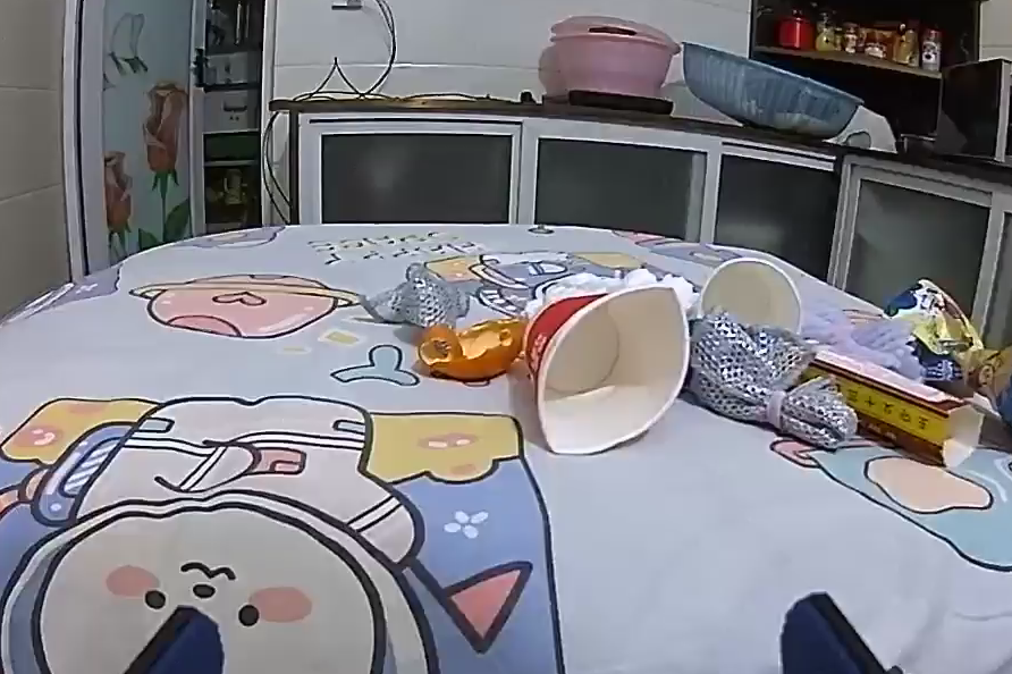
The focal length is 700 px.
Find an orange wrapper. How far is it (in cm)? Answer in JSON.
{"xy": [470, 347], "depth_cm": 39.9}
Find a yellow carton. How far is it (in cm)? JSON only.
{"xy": [897, 409], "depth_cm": 32.1}
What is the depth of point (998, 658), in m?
0.24
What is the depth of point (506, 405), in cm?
36.2
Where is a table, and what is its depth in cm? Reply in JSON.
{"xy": [298, 504], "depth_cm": 25.9}
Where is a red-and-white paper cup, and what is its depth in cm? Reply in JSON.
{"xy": [608, 365], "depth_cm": 32.5}
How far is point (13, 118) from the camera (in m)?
1.43
